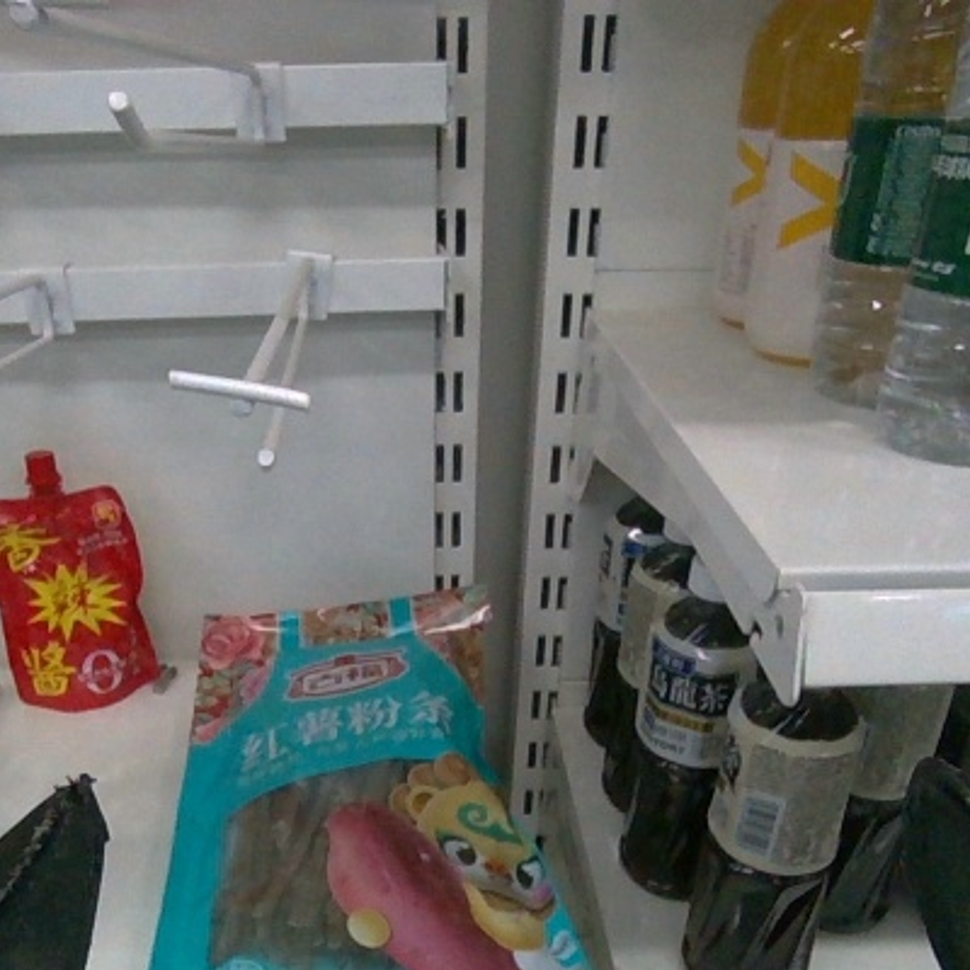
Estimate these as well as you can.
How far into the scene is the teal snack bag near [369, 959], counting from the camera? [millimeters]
Approx. 415 mm.

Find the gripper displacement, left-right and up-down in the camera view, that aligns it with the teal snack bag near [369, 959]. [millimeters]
Left by 24 mm and down by 273 mm.

